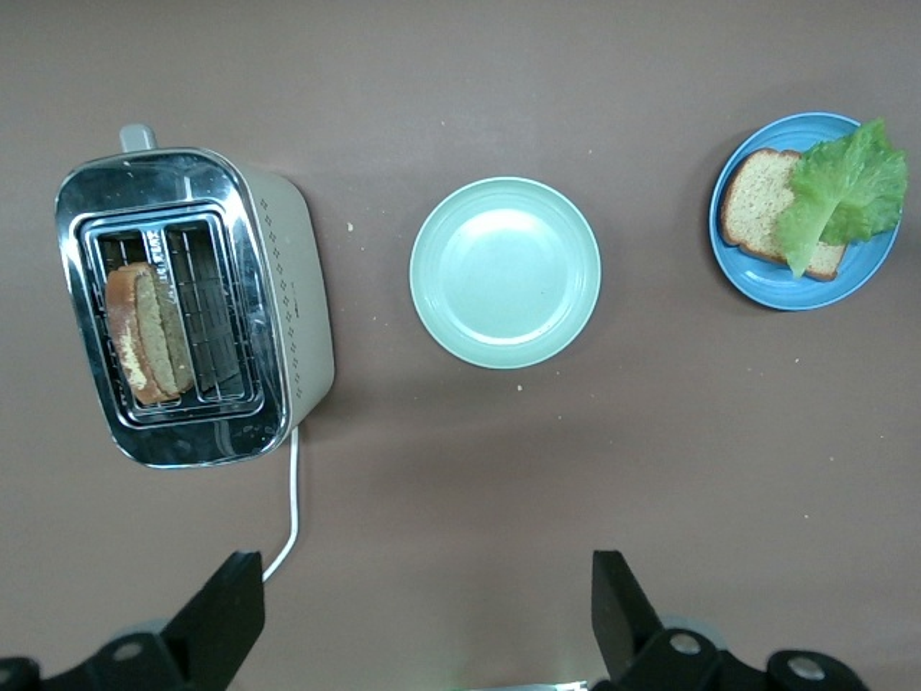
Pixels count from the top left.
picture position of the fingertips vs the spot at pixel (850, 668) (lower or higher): Higher
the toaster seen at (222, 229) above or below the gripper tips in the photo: Above
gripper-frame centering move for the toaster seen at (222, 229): 0.172 metres to the left, then 0.131 metres up
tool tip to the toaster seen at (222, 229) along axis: 0.264 metres
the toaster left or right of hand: Left
